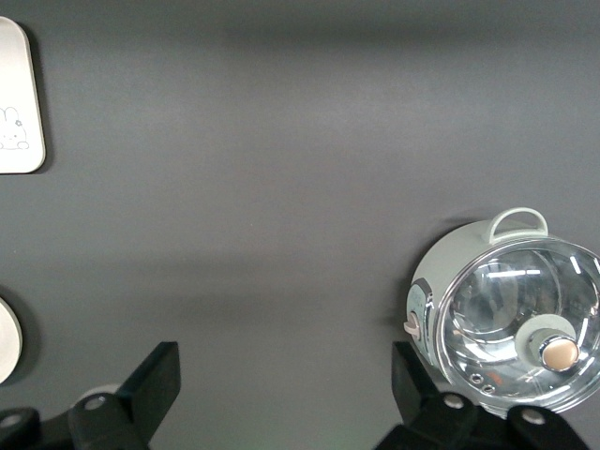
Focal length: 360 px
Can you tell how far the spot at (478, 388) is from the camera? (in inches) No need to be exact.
18

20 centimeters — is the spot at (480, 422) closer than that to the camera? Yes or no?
yes

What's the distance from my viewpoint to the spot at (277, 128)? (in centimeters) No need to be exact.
54

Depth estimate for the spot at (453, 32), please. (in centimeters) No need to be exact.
51

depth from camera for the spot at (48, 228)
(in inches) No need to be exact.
23

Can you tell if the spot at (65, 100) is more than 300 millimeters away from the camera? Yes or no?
yes

